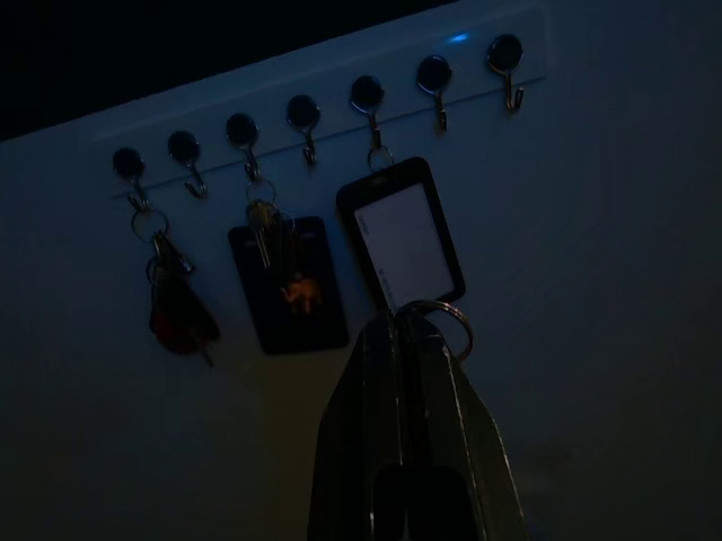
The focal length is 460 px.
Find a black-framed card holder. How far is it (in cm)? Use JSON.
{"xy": [401, 231], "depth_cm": 26.6}
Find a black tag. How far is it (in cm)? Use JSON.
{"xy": [291, 287], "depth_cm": 27.4}
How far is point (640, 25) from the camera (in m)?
0.230
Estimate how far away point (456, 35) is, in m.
0.233
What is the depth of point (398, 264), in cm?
27.2
